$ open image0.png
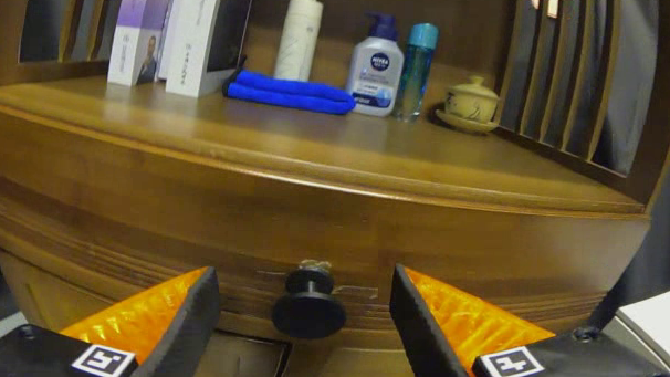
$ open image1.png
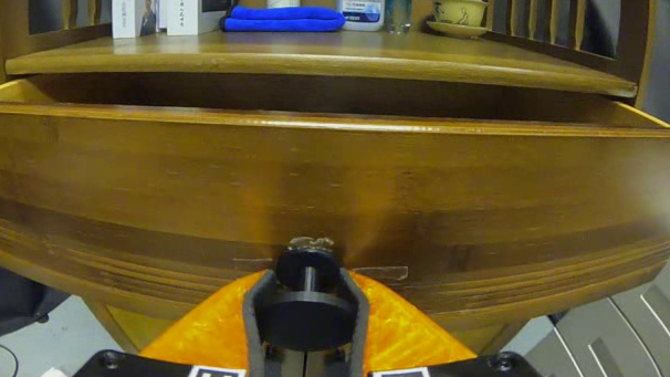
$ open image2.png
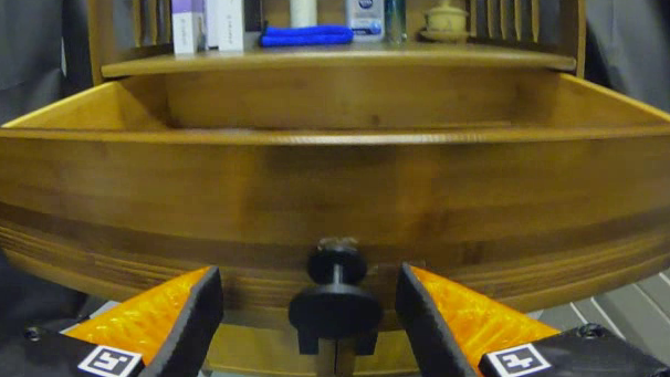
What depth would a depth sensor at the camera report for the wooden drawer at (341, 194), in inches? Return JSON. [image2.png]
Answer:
{"value_in": 6}
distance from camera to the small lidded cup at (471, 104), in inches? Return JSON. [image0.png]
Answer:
{"value_in": 17}
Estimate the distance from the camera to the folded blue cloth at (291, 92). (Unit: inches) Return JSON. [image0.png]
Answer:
{"value_in": 14}
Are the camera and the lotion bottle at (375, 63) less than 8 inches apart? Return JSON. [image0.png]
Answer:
{"value": false}
